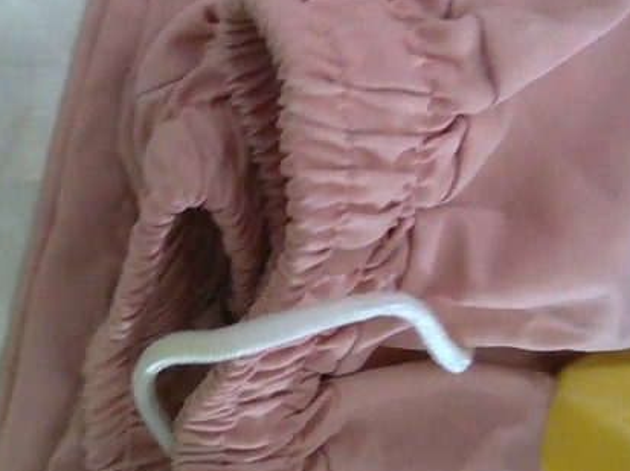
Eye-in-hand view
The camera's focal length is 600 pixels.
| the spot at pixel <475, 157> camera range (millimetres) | 140 |
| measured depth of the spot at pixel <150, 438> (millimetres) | 129 |
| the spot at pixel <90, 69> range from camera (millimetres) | 134 |
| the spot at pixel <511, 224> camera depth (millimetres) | 156 |
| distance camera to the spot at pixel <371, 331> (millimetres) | 138 |
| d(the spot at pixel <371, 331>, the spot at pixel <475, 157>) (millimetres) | 46 |
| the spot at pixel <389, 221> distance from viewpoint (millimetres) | 127 |
